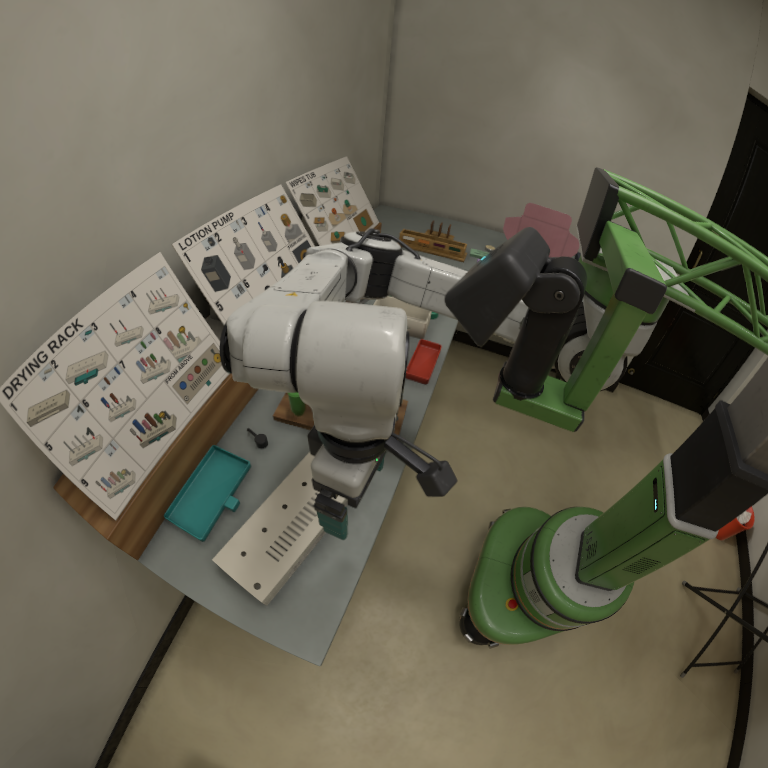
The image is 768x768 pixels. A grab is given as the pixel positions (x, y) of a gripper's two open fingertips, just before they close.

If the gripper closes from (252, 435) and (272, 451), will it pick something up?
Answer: No

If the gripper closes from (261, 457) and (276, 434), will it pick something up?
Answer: No

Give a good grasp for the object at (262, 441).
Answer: [[255, 455], [269, 431]]

